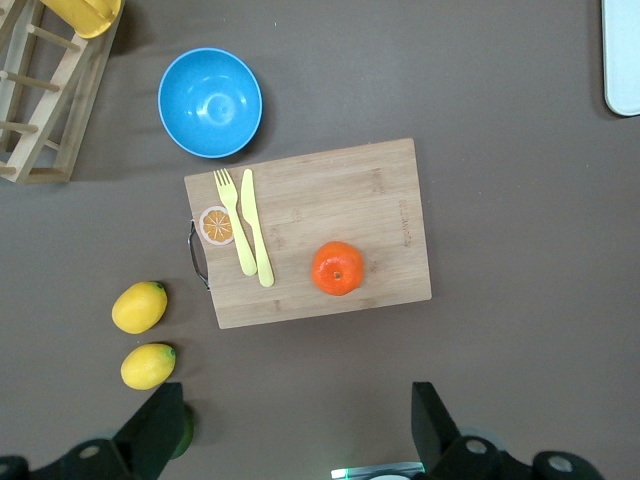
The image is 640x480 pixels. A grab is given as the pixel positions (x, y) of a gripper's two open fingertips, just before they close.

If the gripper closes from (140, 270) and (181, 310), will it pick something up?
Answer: No

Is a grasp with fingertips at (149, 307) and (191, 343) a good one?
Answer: No

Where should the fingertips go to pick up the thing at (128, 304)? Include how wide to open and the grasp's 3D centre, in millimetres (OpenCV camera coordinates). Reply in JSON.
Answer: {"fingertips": [[125, 282], [162, 326]], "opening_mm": 85, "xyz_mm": [-269, 91, 578]}

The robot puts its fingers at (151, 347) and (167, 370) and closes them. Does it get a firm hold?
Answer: No

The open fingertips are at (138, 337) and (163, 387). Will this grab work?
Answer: Yes

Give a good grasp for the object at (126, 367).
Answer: [[130, 344], [173, 379]]

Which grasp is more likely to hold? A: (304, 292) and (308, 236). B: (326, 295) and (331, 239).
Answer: B

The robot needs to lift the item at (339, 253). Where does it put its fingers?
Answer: [[305, 268], [369, 267]]

